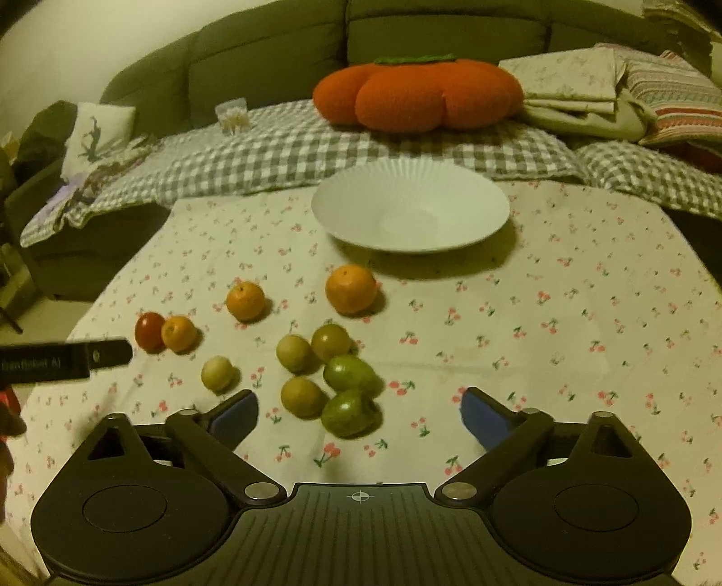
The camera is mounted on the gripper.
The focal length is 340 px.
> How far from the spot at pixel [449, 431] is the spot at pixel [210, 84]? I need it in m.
1.196 m
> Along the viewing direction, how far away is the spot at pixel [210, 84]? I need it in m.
The camera is 0.851 m from the spot at pixel [210, 84].
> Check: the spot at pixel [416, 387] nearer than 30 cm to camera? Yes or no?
Yes
